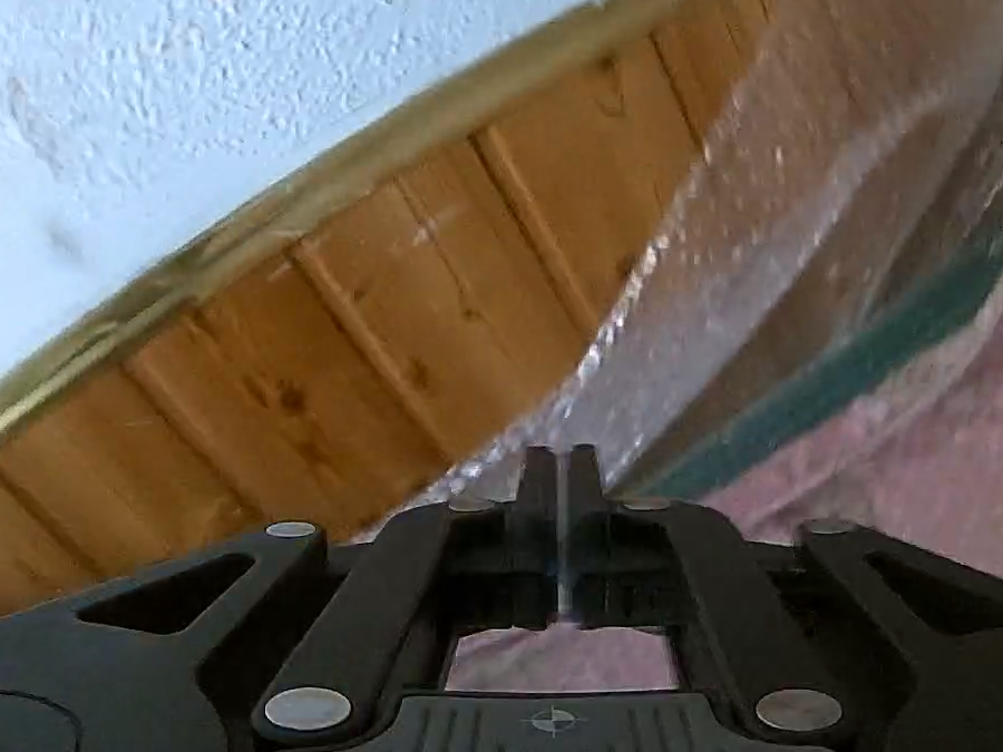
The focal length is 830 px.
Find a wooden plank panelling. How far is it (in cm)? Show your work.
Position in the image: (430, 274)
Edges: (369, 357), (532, 247)
Size in pixels = √((532 − 369)² + (357 − 247)²) = 197 px
Physical size ≈ 8.2 cm
Distance = focal length × physical size ÷ size in pixels = 830 × 8.2 ÷ 197 = 34.5 cm
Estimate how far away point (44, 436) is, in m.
0.303
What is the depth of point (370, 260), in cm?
32.9
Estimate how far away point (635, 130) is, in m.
0.348
